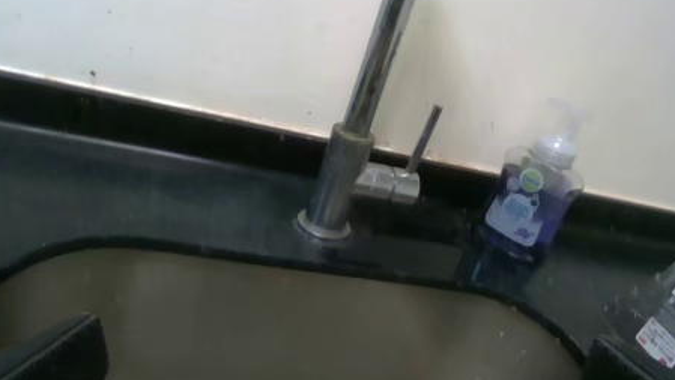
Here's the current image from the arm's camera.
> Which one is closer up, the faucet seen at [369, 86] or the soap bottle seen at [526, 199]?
the faucet
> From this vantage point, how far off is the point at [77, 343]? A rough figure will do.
roughly 9 centimeters
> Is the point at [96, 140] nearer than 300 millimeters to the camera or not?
no
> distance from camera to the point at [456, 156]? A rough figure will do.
roughly 53 centimeters
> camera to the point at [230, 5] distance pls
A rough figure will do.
roughly 43 centimeters
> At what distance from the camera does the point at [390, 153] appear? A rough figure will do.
roughly 51 centimeters
